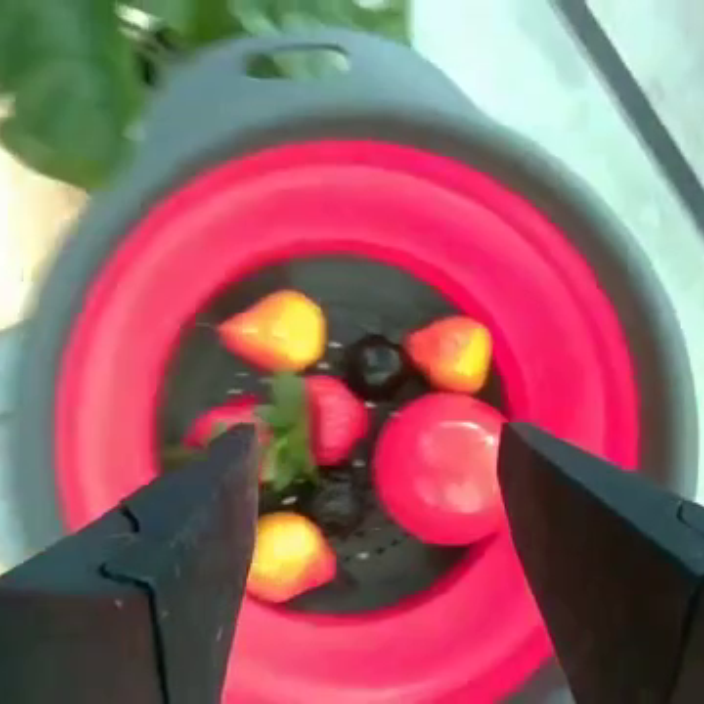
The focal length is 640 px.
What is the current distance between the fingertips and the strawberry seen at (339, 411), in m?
0.119 meters.
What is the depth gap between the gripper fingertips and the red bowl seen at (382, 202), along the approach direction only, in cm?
13.8 centimeters.
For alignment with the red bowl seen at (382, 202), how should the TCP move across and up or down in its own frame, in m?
0.007 meters right and 0.024 meters up.
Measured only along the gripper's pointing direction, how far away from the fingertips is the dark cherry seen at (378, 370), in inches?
5.0 inches.
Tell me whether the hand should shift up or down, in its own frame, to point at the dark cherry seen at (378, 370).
Down.
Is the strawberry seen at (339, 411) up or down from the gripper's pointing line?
Down.
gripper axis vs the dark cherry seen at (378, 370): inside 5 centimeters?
Yep.
